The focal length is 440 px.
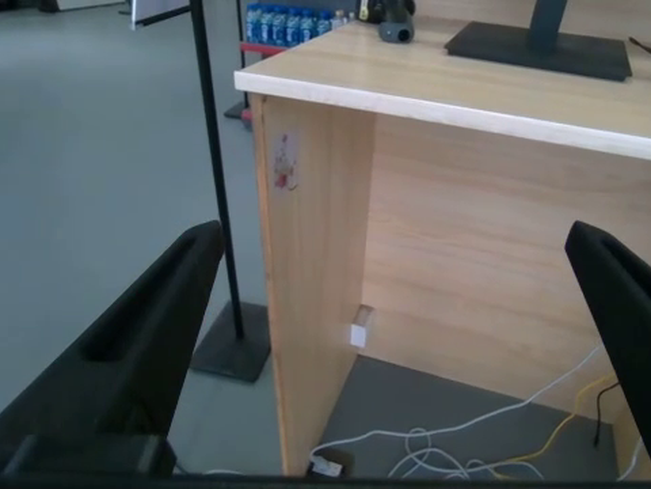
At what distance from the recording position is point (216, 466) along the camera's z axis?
1.057 meters

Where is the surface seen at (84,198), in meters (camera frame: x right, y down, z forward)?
(-1.060, -0.199, 2.043)

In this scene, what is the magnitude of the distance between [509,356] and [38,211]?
196.7 centimetres

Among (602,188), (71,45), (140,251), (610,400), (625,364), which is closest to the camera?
(625,364)

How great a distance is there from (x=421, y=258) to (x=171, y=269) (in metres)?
0.960

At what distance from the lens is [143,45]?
3552 millimetres

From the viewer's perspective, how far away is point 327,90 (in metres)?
0.417

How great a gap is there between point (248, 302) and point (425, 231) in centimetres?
77.3

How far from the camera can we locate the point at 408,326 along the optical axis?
1169mm

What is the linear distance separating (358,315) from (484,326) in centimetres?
32.6

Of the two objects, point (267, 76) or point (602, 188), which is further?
point (602, 188)

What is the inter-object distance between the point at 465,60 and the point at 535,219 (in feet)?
1.551

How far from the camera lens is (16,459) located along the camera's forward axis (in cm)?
6.4

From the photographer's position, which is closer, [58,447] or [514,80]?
[58,447]

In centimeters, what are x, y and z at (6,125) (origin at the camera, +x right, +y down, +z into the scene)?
(-175.4, -65.4, 258.3)

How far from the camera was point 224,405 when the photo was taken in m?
1.170

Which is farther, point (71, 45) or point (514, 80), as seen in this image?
point (71, 45)

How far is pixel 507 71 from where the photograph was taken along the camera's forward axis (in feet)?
1.630

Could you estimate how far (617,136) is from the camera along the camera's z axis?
34.2 centimetres

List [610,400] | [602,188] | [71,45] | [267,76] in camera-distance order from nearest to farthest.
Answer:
[267,76]
[602,188]
[610,400]
[71,45]

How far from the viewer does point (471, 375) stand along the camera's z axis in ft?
3.891

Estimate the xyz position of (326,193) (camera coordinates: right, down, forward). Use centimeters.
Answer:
(0.3, -8.2, 73.1)

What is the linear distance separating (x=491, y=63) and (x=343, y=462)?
936mm
